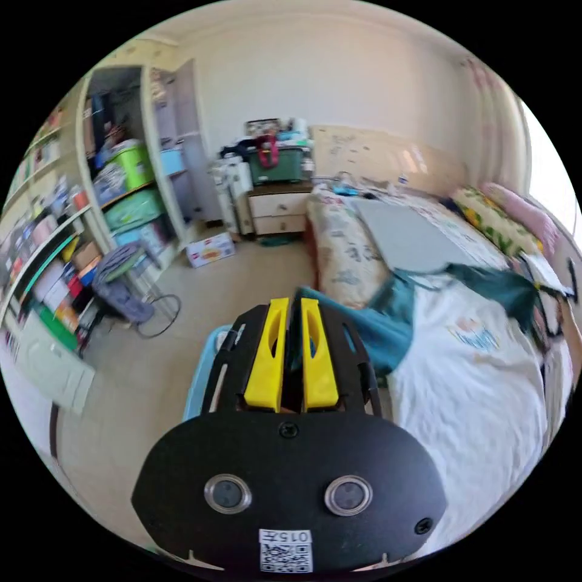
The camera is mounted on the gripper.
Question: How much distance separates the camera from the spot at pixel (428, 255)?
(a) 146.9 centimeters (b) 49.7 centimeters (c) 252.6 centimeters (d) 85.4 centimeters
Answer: b

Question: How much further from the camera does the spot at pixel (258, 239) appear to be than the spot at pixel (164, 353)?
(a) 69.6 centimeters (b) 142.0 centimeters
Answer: a

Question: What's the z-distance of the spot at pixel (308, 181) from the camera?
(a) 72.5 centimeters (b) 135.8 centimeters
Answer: b

